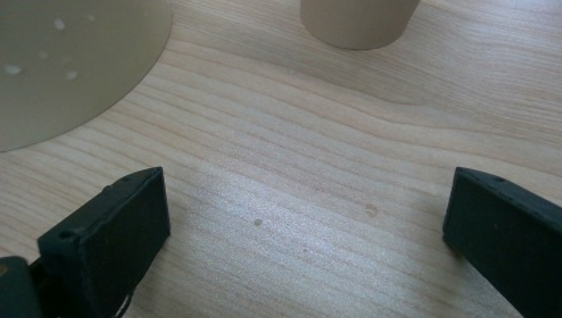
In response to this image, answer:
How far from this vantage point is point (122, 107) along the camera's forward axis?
0.393 ft

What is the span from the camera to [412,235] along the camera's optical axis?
96mm

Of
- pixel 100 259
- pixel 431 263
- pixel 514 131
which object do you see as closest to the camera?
pixel 100 259

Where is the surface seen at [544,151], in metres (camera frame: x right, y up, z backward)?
(0.101, 0.003, -0.110)

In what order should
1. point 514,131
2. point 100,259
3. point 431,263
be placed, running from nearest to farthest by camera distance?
point 100,259 → point 431,263 → point 514,131

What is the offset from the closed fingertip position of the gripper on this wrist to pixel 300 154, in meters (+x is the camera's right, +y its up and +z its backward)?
(-0.001, 0.008, 0.003)

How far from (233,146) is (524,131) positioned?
0.379 feet

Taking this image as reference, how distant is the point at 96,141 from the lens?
0.370 feet

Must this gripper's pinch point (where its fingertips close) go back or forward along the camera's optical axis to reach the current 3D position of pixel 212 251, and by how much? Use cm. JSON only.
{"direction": "back", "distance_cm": 1.8}

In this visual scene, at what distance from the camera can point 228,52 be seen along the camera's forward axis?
13.4cm

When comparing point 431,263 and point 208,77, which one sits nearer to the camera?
point 431,263

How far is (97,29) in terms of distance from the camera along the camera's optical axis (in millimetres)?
99

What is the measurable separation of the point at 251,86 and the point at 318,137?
0.123 ft

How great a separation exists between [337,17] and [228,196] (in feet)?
0.28

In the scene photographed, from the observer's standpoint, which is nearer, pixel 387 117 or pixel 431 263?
pixel 431 263

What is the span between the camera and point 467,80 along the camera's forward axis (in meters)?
0.13

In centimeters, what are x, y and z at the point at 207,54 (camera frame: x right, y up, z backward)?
(-3.4, 4.8, -13.3)

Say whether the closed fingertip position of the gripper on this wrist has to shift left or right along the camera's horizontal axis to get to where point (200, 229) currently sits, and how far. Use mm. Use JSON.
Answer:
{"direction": "left", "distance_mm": 36}

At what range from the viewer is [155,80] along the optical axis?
0.416ft

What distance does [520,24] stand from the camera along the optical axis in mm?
142

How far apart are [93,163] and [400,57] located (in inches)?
5.41

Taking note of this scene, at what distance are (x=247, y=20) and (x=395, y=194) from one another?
0.11 meters

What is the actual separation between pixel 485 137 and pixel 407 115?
0.101 feet

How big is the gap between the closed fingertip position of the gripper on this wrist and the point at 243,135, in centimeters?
2.8

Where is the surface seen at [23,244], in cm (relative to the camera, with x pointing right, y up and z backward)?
(-8.6, -2.9, -9.6)

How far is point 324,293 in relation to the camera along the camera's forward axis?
3.47 inches
